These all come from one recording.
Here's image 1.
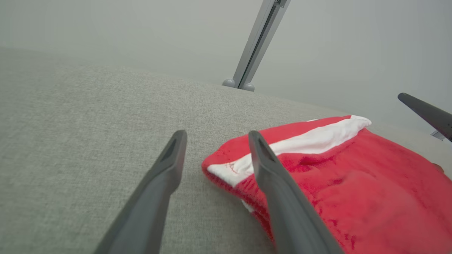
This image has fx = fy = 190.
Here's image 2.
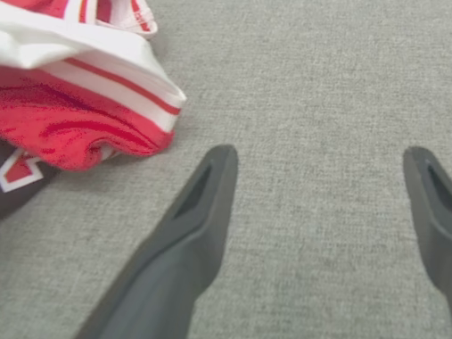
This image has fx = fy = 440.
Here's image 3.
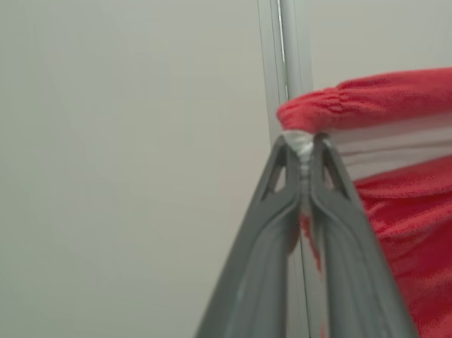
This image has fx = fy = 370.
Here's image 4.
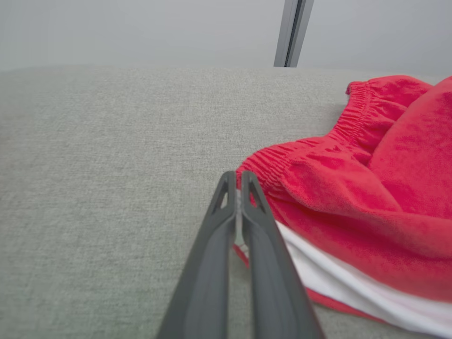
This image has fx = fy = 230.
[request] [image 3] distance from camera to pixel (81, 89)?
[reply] about 480 mm
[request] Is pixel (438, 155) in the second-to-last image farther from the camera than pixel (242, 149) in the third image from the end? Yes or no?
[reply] no
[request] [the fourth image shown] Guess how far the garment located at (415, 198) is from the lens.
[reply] about 120 mm
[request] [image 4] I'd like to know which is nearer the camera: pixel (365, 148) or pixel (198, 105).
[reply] pixel (365, 148)
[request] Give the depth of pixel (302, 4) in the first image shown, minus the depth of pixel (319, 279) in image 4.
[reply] 349 mm
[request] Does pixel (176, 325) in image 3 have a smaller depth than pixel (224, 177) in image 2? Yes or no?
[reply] no
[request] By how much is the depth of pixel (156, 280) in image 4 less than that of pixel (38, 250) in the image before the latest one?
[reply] 354 mm
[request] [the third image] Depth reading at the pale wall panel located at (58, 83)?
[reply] about 476 mm
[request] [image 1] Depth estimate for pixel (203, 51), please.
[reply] about 513 mm
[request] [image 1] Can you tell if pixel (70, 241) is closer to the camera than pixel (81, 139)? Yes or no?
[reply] yes
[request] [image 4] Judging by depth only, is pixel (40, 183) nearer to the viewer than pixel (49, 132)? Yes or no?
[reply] yes
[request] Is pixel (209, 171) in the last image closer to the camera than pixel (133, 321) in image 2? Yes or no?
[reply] no
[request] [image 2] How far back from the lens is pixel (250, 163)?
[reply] about 178 mm
